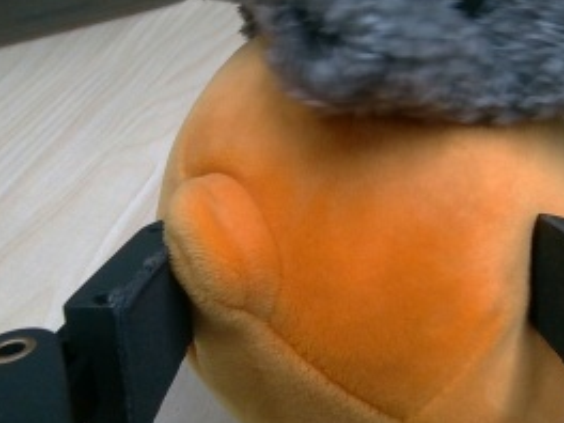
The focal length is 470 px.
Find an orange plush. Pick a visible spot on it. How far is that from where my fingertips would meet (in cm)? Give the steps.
Where the fingertips would meet: pixel (364, 242), depth ≈ 11.4 cm
Orange plush: pixel (349, 218), depth ≈ 7.6 cm
Ahead = object depth - fingertip depth = 7.6 - 11.4 = -3.8 cm
Right of the fingertips ≈ -0.6 cm
Down from the fingertips ≈ -0.6 cm
Total distance = √(ahead² + right² + down²) = √((-3.8)² + (-0.6)² + (-0.6)²) = 3.9 cm
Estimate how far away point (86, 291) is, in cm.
6.8
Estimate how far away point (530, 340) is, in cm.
8.5
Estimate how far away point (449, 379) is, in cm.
7.6
